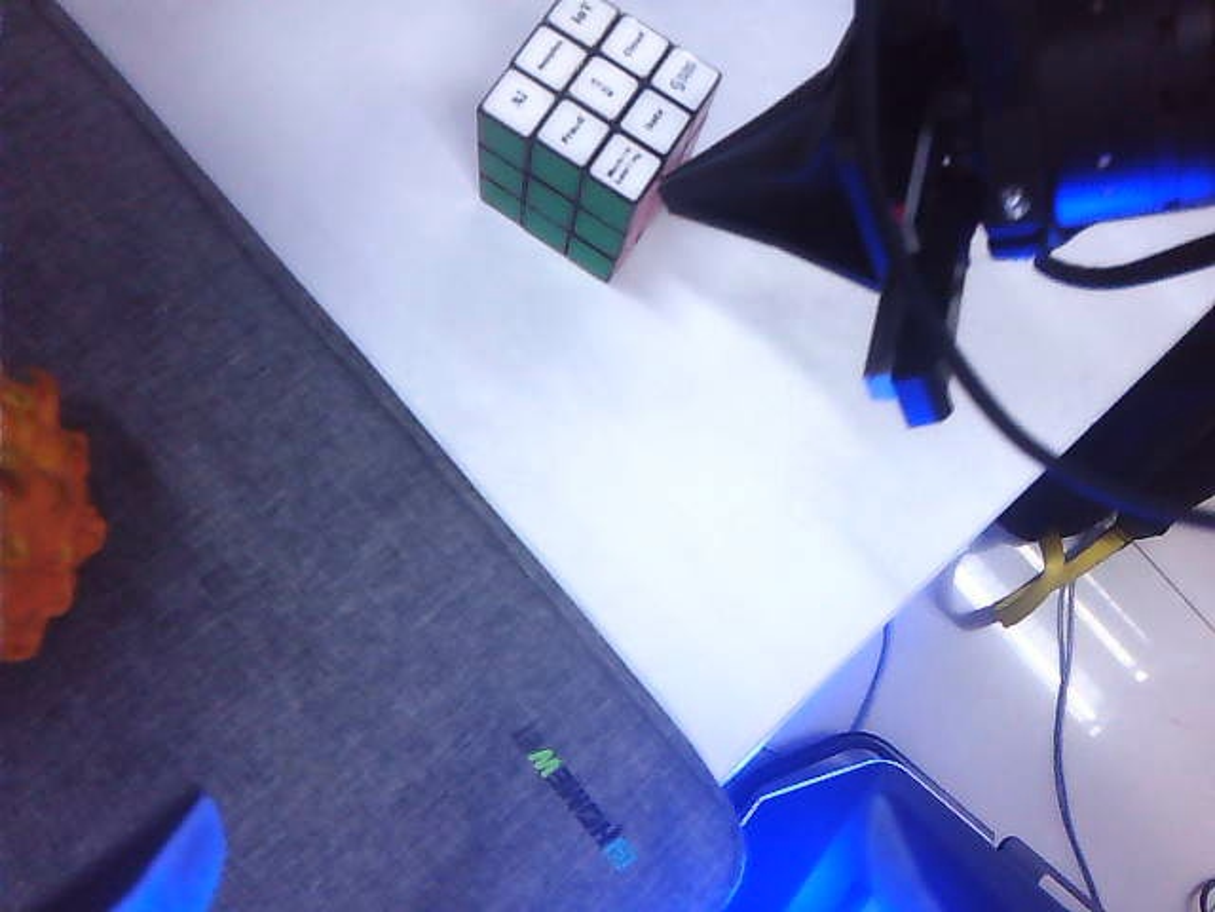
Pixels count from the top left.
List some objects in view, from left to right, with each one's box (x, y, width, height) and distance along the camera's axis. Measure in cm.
- dark gray fabric mat: [0, 0, 740, 912]; 25.8 cm
- orange spiky ball: [0, 370, 106, 291]; 21.9 cm
- rubik's cube: [478, 0, 242, 281]; 26.5 cm

